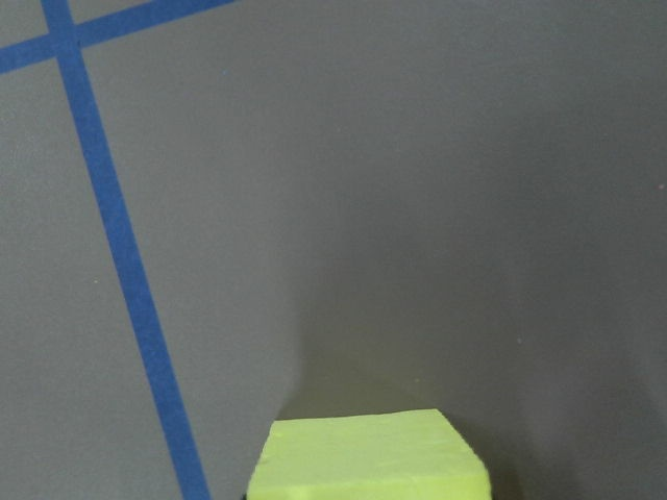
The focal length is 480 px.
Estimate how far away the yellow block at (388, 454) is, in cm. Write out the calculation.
Real span ≈ 6.1 cm
Edge pixels: (261, 454), (476, 454)
Span in the image = 476 - 261 = 215 px
Distance from the camera = focal length · real span / span in the image = 480 · 6.1 / 215 = 13.6 cm
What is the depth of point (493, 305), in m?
0.184
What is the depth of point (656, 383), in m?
0.183
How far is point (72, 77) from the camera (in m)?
0.188
